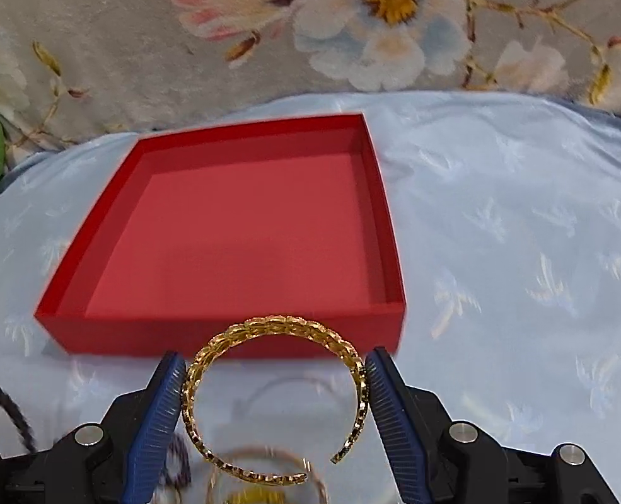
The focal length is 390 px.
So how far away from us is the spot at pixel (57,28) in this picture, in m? about 0.381 metres
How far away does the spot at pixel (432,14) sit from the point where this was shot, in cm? about 40.0 centimetres
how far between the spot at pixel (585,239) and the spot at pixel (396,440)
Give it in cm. about 31.1 centimetres
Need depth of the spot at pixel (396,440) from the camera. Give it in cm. about 8.3 centimetres
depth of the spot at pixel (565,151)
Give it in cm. about 35.2 centimetres
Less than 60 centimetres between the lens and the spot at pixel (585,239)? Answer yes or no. yes
